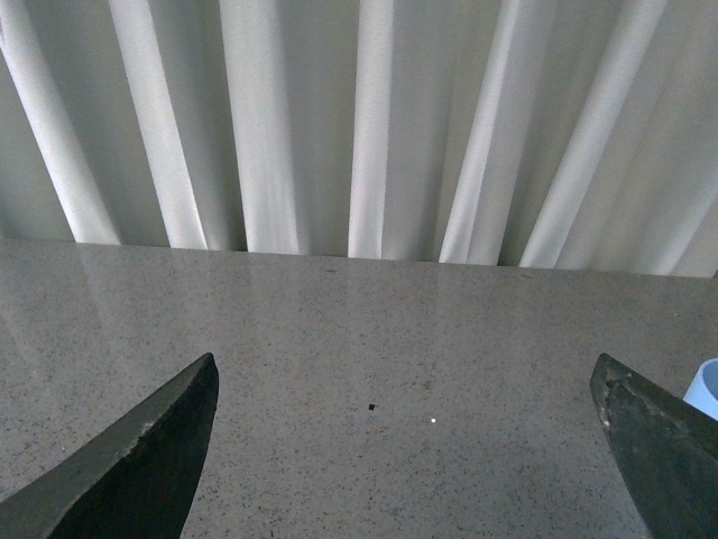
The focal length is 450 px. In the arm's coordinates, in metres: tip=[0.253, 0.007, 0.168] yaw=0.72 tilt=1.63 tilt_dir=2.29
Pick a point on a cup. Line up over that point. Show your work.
Cup: pixel (701, 395)
Spot straight below the gripper: below the picture
Offset right in the picture ≈ 0.242 m
Offset up in the picture ≈ 0.162 m
Picture right, in the arm's axes = (cos(yaw), sin(yaw)) = (cos(0.72), sin(0.72)) = (0.752, 0.659)
Picture up, in the arm's axes = (-sin(yaw), cos(yaw)) = (-0.659, 0.752)
Move = offset right · picture right + offset up · picture up = 0.242 · (0.752, 0.659) + 0.162 · (-0.659, 0.752) = (0.075, 0.281) m
New position = tip + move = (0.253, 0.007) + (0.075, 0.281) = (0.328, 0.288) m
Length of the move = √(0.075² + 0.281²) = 0.291 m
Lined up before moving (within 0.02 m)? 0.291 ≥ 0.02, so no
